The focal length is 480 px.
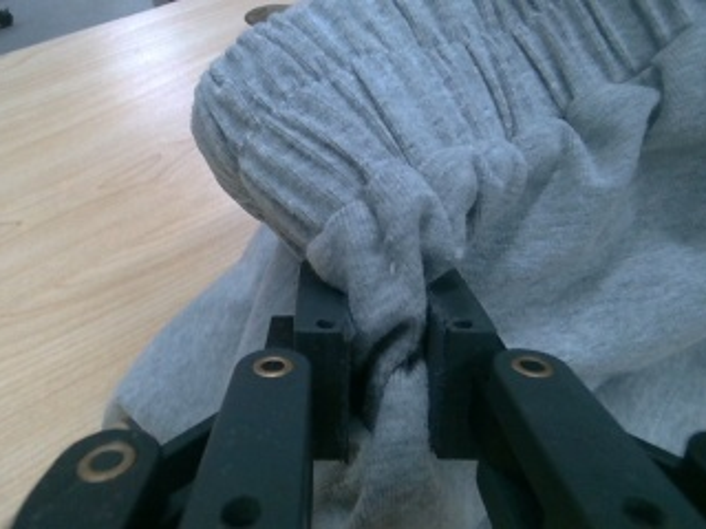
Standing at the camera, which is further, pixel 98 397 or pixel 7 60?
pixel 7 60

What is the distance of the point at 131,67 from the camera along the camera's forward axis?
12.26 inches

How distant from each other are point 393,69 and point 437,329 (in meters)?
0.053

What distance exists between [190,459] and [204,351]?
8.3 cm

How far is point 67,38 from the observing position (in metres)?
0.339

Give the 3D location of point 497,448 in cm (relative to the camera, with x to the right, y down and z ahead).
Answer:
(2.0, 2.6, 6.8)

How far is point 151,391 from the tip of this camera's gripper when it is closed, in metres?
0.068

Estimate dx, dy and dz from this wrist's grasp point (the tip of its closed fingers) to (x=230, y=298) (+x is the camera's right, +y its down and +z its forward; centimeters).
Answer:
(-4.4, 0.4, 4.8)

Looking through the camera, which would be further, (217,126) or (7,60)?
(7,60)

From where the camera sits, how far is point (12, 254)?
0.197 metres

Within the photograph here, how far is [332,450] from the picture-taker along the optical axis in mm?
79

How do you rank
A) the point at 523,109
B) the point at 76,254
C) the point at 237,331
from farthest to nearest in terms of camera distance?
the point at 76,254 → the point at 237,331 → the point at 523,109

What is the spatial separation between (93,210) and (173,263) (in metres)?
0.056

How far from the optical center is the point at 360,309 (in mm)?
84

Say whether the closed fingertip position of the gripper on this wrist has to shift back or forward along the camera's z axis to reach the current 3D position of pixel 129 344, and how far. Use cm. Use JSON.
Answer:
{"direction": "forward", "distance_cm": 5.7}

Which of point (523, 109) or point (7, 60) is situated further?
point (7, 60)

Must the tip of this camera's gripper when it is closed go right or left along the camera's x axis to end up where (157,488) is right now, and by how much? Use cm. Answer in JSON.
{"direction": "left", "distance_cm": 2.6}

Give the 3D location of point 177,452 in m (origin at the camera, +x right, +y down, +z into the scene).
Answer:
(-0.024, 0.025, 0.063)

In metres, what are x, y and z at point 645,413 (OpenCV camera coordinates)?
(0.080, 0.041, 0.135)

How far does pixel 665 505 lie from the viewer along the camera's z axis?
45 millimetres

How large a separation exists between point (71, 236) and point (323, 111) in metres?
0.167

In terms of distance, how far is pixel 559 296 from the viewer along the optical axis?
0.121m

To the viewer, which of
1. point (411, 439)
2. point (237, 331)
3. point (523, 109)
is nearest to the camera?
point (411, 439)

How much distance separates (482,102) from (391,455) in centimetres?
7.3

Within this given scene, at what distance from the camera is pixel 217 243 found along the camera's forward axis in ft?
0.676

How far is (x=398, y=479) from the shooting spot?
0.253ft

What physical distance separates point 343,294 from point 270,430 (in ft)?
0.115
